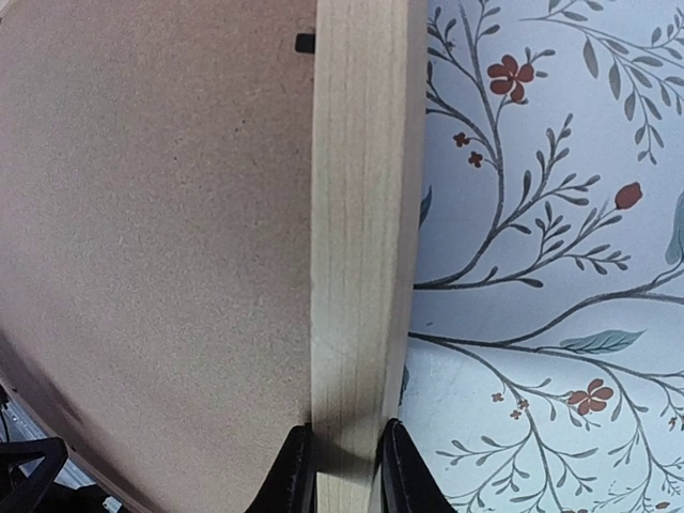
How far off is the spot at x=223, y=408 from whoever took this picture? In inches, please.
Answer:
5.0 inches
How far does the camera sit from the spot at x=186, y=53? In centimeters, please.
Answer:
9.0 centimeters
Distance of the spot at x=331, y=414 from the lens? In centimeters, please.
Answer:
8.8 centimeters
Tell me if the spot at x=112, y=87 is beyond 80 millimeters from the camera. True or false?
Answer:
True
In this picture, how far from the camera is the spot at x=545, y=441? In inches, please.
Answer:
4.3 inches
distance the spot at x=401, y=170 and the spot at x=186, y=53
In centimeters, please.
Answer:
7.6 centimeters
